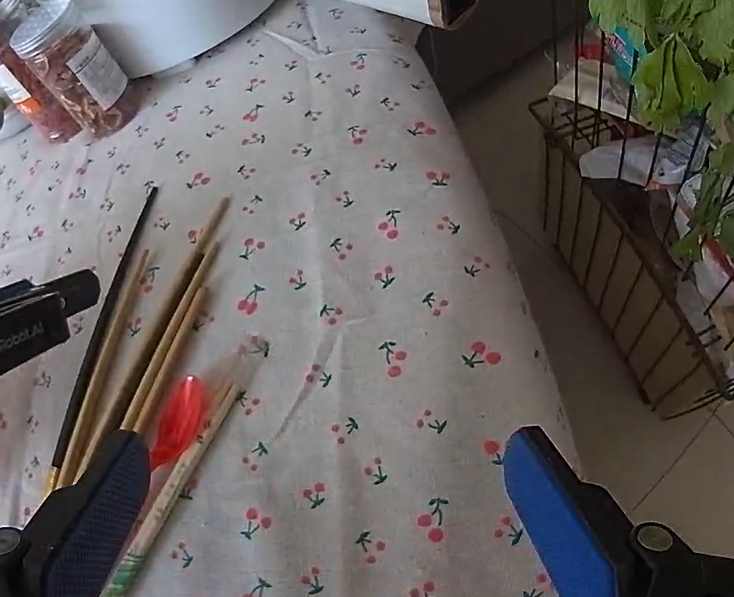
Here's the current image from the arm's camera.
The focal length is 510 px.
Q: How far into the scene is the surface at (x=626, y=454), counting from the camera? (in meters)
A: 0.475 meters
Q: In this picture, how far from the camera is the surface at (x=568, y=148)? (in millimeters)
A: 405 millimeters
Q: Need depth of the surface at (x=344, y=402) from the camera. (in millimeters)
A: 234 millimeters
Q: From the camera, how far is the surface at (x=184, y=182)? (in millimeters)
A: 326 millimeters
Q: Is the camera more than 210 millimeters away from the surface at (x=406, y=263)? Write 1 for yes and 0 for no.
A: 1
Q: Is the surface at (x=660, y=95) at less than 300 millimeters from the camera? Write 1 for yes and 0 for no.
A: 1
